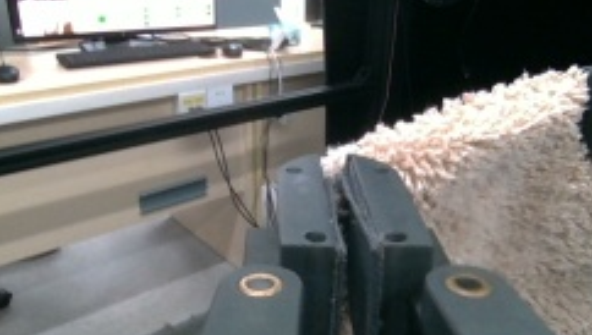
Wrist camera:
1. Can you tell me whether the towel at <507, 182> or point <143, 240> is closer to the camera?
The towel at <507, 182>
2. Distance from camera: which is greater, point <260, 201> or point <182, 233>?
Point <182, 233>
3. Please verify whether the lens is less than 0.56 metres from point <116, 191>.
No
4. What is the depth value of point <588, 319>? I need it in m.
0.17 metres
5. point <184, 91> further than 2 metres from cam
No
